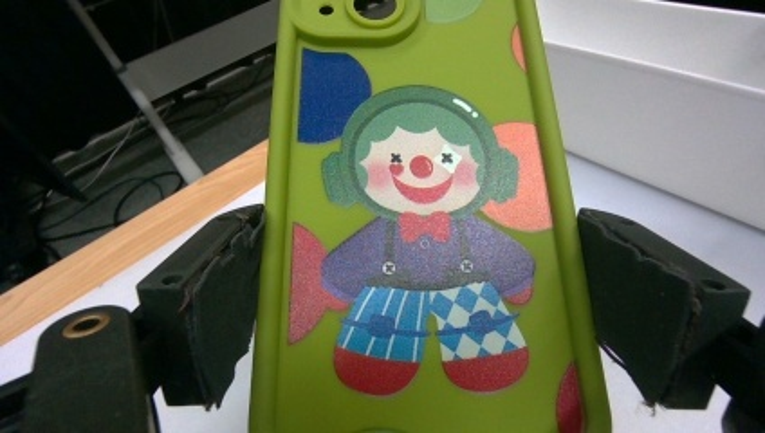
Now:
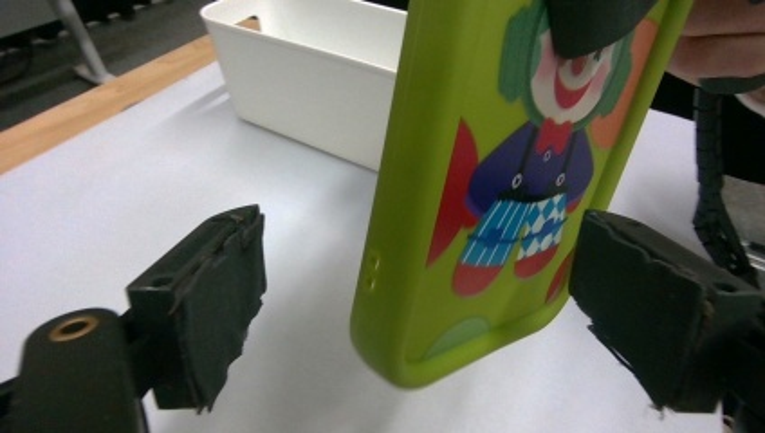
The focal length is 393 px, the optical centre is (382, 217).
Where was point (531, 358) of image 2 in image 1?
out of view
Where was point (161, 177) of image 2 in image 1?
hidden
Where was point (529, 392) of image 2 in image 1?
out of view
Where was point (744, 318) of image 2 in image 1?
on the gripper
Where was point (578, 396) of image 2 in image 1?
out of view
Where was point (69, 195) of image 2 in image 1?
hidden
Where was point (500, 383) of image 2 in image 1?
out of view
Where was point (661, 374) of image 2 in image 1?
on the gripper
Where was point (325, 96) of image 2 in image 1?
[589, 99]
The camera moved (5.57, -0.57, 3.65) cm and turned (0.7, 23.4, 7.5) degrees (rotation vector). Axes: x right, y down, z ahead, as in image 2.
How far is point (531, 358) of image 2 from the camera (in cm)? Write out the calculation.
Match in image 1: out of view, so can't triangulate
Depth ≈ 22.2 cm
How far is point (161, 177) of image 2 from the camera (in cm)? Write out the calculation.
Match in image 1: hidden, so can't triangulate
Depth ≈ 30.8 cm
